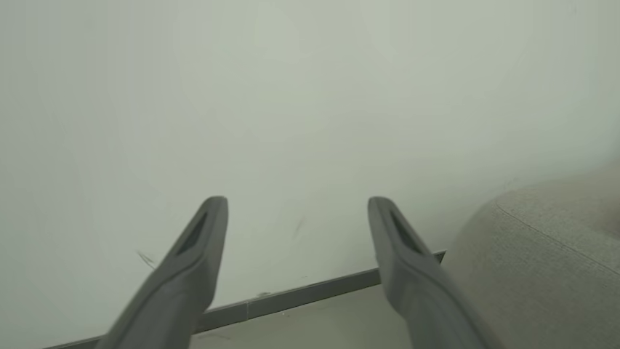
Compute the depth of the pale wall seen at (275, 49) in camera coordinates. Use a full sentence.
The pale wall seen at (275, 49) is at a depth of 21.6 in.

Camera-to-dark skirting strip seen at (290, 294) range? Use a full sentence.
The camera sees the dark skirting strip seen at (290, 294) at a depth of 28.9 in.

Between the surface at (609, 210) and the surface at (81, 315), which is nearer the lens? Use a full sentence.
Between the surface at (81, 315) and the surface at (609, 210), the lens is nearest to the surface at (609, 210).

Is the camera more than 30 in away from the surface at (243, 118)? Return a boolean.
False

